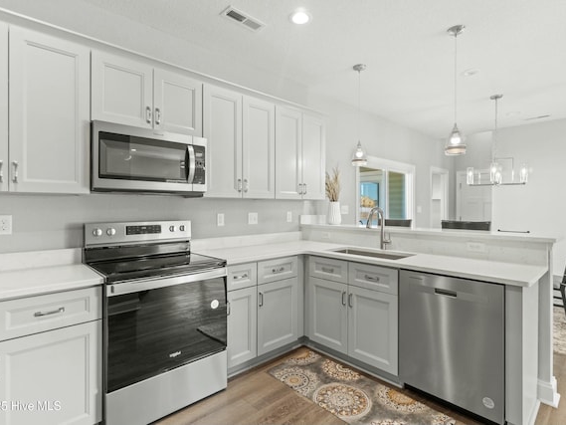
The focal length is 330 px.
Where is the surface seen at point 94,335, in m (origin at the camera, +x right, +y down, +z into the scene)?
(-1.01, 0.66, 1.80)

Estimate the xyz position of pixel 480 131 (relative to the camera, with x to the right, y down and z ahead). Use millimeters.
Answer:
(3820, -1553, 6343)

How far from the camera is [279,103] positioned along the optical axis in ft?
10.6

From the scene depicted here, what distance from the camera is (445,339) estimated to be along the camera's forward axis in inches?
80.6

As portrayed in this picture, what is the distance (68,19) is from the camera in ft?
7.62

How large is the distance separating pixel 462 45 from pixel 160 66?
2.56 metres

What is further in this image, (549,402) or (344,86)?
(344,86)

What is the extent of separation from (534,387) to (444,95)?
11.5 ft

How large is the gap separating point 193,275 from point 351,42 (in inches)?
92.7

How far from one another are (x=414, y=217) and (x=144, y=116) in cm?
513

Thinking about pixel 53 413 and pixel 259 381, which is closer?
pixel 53 413

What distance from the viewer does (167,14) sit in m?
2.53

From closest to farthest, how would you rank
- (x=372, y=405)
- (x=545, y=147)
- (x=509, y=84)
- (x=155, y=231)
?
1. (x=372, y=405)
2. (x=155, y=231)
3. (x=509, y=84)
4. (x=545, y=147)

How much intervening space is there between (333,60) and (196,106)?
1.52m

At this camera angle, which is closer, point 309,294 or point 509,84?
point 309,294

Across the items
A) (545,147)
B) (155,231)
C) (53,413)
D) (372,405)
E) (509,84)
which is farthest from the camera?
(545,147)

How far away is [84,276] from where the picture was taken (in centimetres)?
186

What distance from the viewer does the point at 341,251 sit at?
3.16 metres

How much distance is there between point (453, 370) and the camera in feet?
6.64

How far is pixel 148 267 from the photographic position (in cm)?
206

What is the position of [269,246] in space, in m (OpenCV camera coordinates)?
(-0.13, 0.33, 3.26)

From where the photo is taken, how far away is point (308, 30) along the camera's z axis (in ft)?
8.94

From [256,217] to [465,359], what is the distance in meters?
2.15
